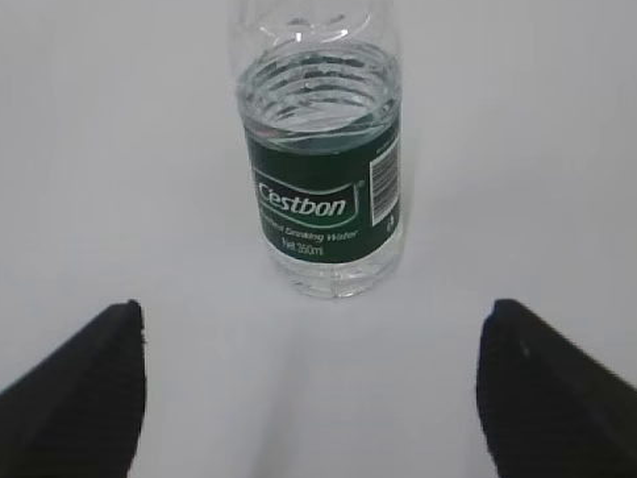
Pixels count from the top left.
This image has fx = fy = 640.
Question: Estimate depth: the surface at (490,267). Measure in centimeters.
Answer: 27.1 cm

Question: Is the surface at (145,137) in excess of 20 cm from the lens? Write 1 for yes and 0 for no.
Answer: 1

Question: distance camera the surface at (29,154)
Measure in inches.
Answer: 14.1 in

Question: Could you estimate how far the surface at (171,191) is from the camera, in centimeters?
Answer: 32.5 cm

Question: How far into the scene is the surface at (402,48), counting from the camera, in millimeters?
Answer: 406 mm

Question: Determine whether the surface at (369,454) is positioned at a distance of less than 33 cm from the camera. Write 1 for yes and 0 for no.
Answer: 1

